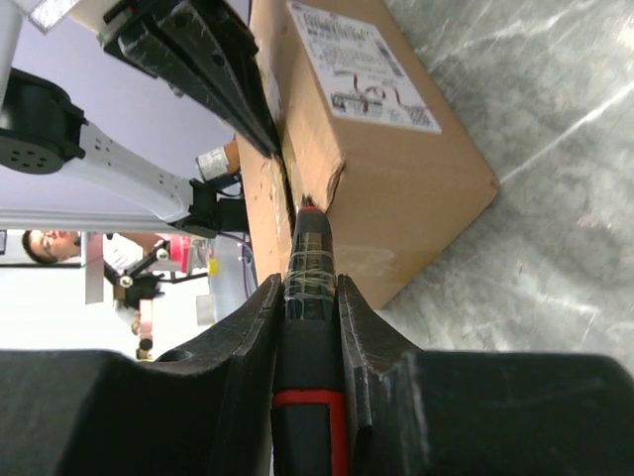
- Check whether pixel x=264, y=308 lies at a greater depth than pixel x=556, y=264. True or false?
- false
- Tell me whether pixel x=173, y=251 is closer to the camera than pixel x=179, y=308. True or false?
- true
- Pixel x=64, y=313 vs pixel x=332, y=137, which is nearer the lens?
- pixel x=332, y=137
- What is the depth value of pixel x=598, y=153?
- 178 mm
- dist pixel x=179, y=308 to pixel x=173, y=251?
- 1347 mm
